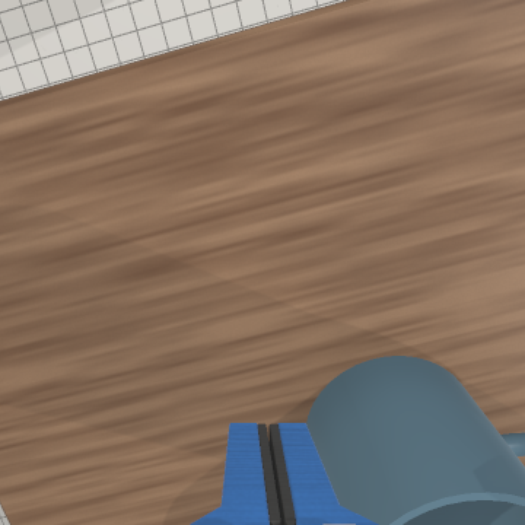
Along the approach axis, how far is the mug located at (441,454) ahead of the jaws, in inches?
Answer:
Approximately 3.1 inches.
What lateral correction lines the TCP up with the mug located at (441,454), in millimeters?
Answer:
Right 69 millimeters.
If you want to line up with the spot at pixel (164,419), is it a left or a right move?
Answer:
Left.
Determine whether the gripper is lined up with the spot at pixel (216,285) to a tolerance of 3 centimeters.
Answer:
Yes.
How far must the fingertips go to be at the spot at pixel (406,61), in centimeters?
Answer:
Approximately 17.0 centimeters.
